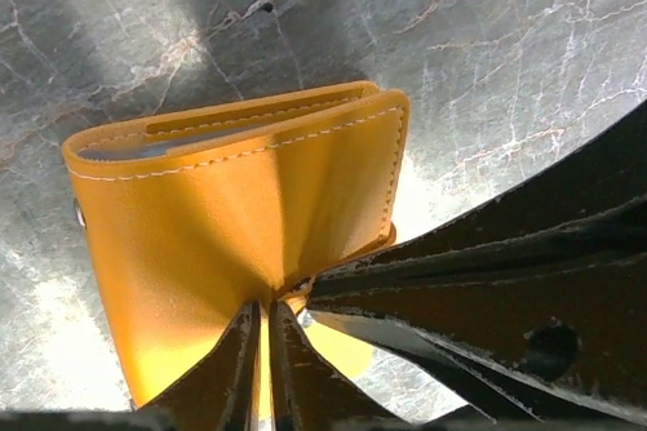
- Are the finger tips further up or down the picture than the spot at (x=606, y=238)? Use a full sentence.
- The finger tips are further down in the picture.
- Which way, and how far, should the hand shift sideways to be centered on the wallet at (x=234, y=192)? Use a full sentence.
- To line the gripper up with the wallet, it needs to move 0.5 cm left.
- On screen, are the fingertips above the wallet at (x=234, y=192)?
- No.
